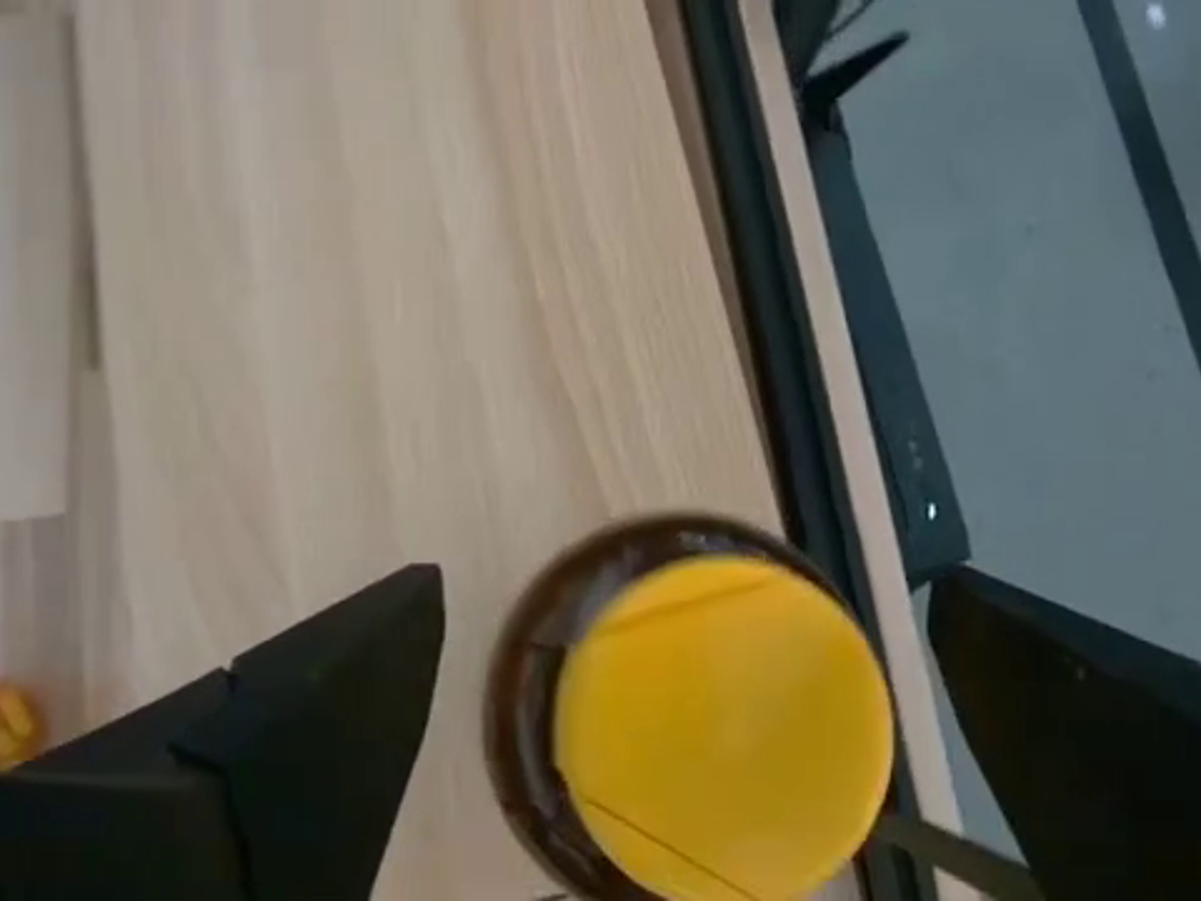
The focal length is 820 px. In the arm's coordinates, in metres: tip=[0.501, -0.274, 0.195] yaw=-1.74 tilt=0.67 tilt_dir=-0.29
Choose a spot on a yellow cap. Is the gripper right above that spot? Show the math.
Yellow cap: at (721, 717)
Where the gripper would land: (690, 601)
Gap right in the image ≈ 0.004 m
Gap up in the image ≈ -0.016 m
Image right, in the arm's axes = (cos(yaw), sin(yaw)) = (cos(-1.74), sin(-1.74)) = (-0.168, -0.986)
Image up, in the arm's axes = (-sin(yaw), cos(yaw)) = (0.986, -0.168)
Move = gap right × image right + gap up × image up = 0.004 × (-0.168, -0.986) + (-0.016) × (0.986, -0.168) = (-0.016, -0.001) m
Target = tip + move = (0.501, -0.274) + (-0.016, -0.001) = (0.485, -0.275) m
Distance to move = √((-0.016)² + (-0.001)²) = 0.016 m
Lined up (within 0.02 m)? 0.016 < 0.02, so yes
